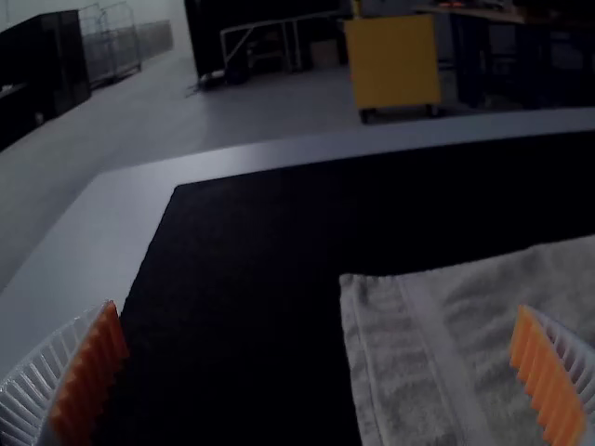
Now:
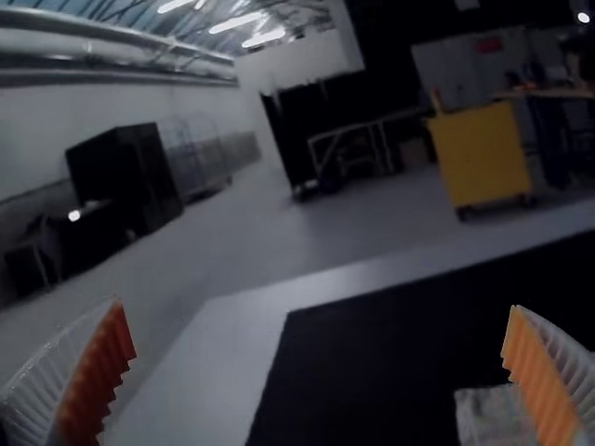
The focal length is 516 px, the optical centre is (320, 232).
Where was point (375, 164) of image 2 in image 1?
[284, 60]
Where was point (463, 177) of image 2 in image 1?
[372, 81]
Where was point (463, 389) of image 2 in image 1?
[349, 274]
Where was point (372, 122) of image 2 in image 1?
[287, 19]
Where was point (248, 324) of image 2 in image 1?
[136, 197]
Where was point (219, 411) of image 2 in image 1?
[98, 283]
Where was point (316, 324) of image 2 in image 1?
[202, 199]
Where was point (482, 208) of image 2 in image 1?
[387, 113]
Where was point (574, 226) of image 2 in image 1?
[483, 132]
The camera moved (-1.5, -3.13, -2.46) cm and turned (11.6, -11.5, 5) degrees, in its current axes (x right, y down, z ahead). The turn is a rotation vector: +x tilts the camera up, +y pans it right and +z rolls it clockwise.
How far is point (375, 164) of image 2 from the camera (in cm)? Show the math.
Same point in image 1: (284, 60)
Lens distortion: too large to triangulate
Depth by eye ≈ 649.8 cm
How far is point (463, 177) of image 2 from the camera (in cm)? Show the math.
Same point in image 1: (372, 81)
Lens distortion: too large to triangulate
Depth by eye ≈ 379.1 cm
